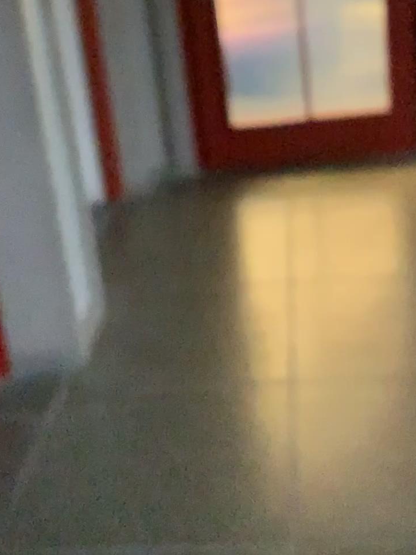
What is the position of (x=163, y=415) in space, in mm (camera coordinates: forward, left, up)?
(2668, 125, -377)

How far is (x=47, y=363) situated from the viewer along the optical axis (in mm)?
2950

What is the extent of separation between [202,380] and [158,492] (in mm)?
518

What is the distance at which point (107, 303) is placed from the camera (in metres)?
3.33

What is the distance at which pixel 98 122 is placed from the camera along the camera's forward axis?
13.9ft

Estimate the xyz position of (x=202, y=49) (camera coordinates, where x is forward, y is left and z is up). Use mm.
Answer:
(4394, 27, 1082)

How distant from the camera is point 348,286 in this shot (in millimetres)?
3280

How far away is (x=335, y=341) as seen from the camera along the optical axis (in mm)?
2934

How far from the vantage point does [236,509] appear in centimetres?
226

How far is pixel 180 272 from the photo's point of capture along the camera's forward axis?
3.52 metres

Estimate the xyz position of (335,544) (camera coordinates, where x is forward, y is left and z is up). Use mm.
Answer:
(2120, -272, -568)

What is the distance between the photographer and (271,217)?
3.95 metres

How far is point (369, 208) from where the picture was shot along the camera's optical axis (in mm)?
3939
